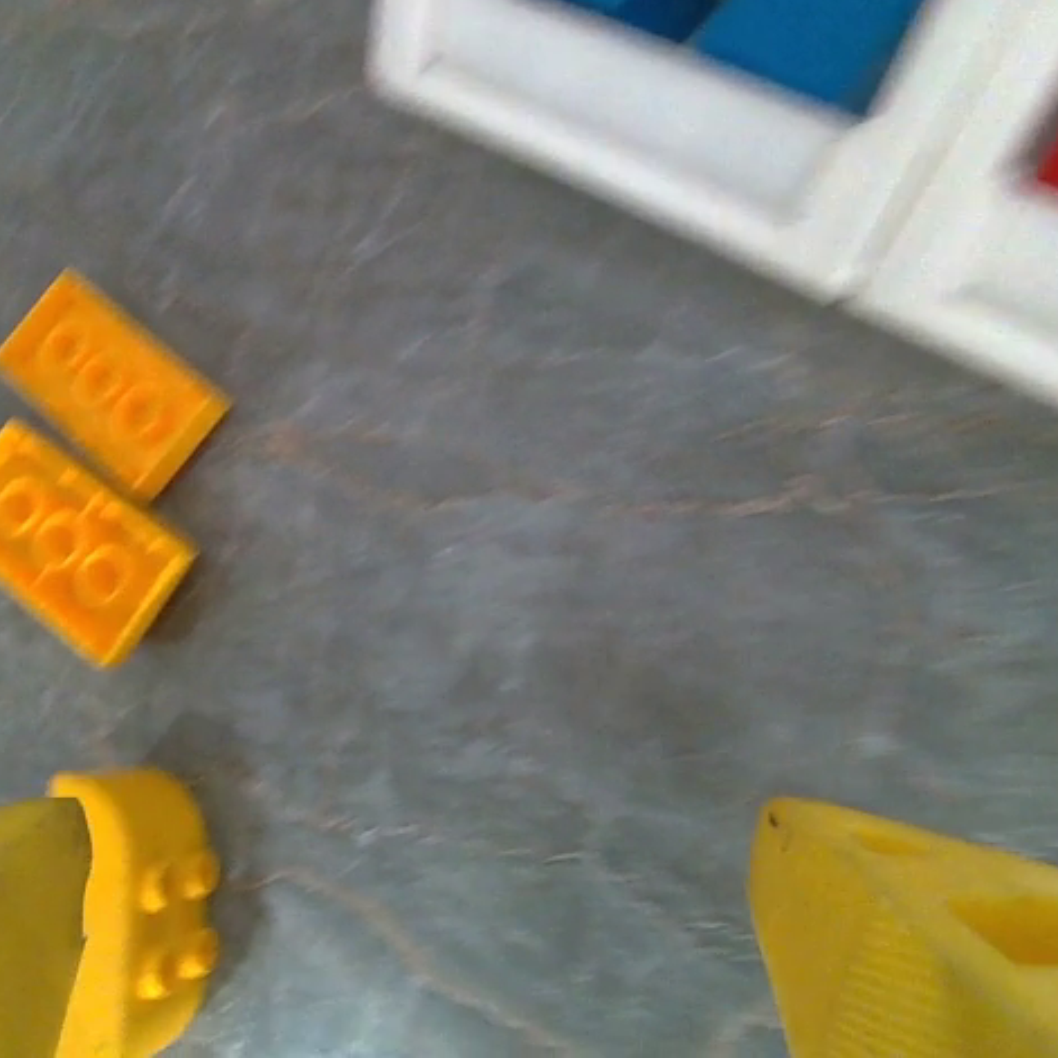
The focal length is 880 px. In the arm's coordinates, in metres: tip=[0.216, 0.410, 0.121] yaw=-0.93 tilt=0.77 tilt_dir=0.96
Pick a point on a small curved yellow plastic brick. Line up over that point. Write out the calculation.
Small curved yellow plastic brick: pixel (140, 913)
Going straight down, the gripper lands at: (556, 800)
Offset right in the image ≈ -0.080 m
Offset up in the image ≈ -0.022 m
Image right, in the arm's axes = (cos(yaw), sin(yaw)) = (cos(-0.93), sin(-0.93)) = (0.598, -0.802)
Image up, in the arm's axes = (-sin(yaw), cos(yaw)) = (0.802, 0.598)
Move = offset right * image right + offset up * image up = -0.080 * (0.598, -0.802) + (-0.022) * (0.802, 0.598) = (-0.065, 0.051) m
Goal = tip + move = (0.216, 0.410) + (-0.065, 0.051) = (0.151, 0.461) m
Distance to move = sqrt((-0.065)^2 + 0.051^2) = 0.083 m
Lined up already (within 0.02 m)? 0.083 >= 0.02, so no
